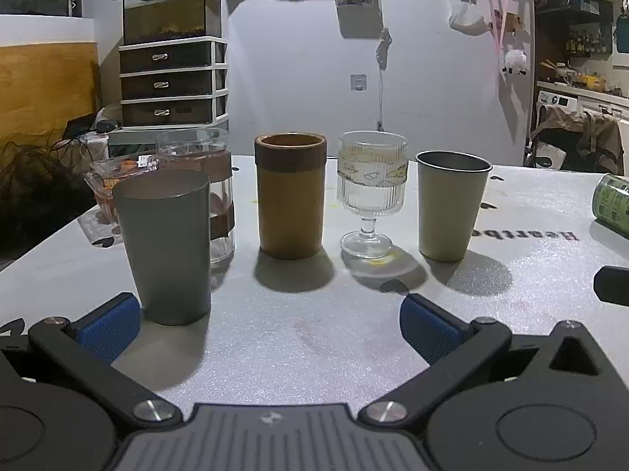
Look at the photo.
Q1. What's the real length of the grey metal cup at column 161, row 206, longest dimension (millimeters)? Format: JSON
A1. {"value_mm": 123}

Q2. Judging by the image, how wide do you think the grey metal cup at column 161, row 206 is (millimeters)? Format: JSON
A2. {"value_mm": 64}

Q3. The brown cup at column 290, row 161 length (millimeters)? Format: JSON
A3. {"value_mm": 132}

